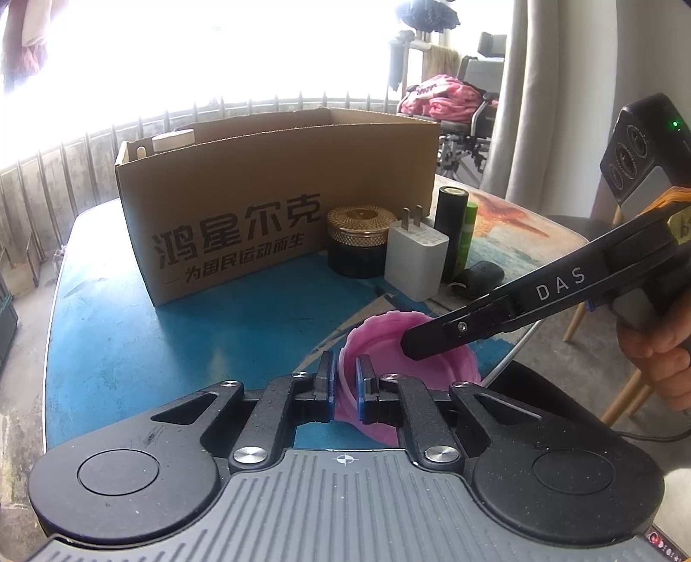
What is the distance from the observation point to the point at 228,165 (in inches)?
7.54

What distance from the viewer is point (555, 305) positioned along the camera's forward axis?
10.4 cm

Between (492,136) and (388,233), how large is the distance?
115.9cm

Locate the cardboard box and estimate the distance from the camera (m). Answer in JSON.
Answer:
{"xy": [277, 189], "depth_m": 0.224}

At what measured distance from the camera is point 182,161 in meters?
0.171

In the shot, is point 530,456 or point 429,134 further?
point 429,134

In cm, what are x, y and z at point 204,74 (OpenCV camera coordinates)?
(-72.4, -103.0, 123.0)

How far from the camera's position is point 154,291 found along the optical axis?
0.673ft

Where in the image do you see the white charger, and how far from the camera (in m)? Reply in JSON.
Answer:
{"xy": [417, 259], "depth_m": 0.219}

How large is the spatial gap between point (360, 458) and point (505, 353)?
16.8cm

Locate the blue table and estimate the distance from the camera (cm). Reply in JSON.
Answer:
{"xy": [207, 333], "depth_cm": 19.8}

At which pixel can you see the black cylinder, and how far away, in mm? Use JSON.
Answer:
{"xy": [450, 224], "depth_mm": 223}

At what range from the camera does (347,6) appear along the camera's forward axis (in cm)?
140.2

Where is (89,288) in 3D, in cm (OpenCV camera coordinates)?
(-24.4, 0.5, 22.9)

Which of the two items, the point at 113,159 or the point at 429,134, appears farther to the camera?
the point at 113,159

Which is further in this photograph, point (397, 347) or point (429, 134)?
point (429, 134)

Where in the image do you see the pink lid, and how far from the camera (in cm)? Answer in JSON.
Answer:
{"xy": [380, 342], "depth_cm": 15.6}

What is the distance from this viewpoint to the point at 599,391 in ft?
2.231

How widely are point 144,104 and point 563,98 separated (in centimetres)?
182.6

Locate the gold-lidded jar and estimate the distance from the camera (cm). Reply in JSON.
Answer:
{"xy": [361, 239], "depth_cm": 23.3}

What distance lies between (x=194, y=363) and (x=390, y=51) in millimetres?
2068

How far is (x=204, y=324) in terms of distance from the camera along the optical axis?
0.205 m

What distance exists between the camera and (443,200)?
0.218 meters
